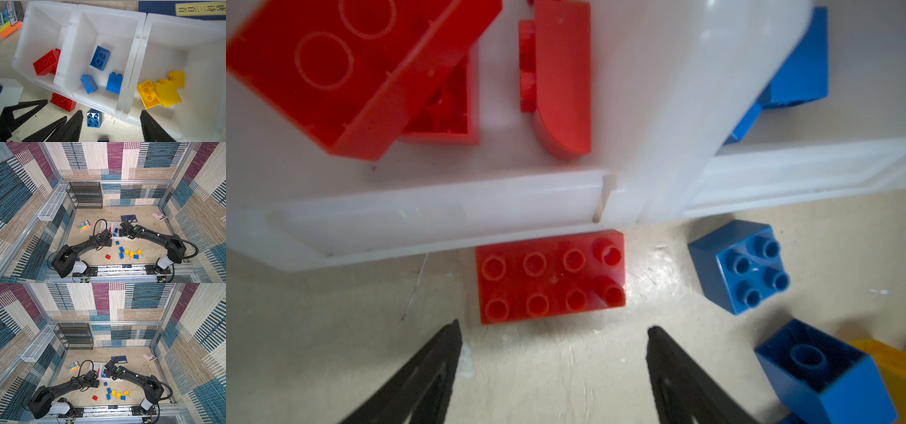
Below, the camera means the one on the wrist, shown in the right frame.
hey which is further back, the red oblong brick located at (549, 277) or the red bin located at (409, 219)
A) the red bin
B) the red oblong brick
B) the red oblong brick
Can you tell me which is farther away, pixel (443, 216) or pixel (703, 234)?
A) pixel (703, 234)
B) pixel (443, 216)
A) pixel (703, 234)
How far is pixel (397, 381) from where the picture was taken?
A) 2.6 inches
B) 1.4 inches
C) 0.4 inches
D) 0.8 inches
A) 2.6 inches
Give me the range from the camera to pixel (777, 179).
A) 3.4 inches
B) 6.1 inches
A) 3.4 inches
How far is the red oblong brick located at (549, 277) located from pixel (777, 179)?
A) 3.7 inches
B) 6.5 inches
A) 3.7 inches
Estimate the true distance between pixel (397, 381) and the red bin located at (409, 219).
A) 1.7 inches
B) 3.9 inches
C) 2.5 inches
A) 1.7 inches
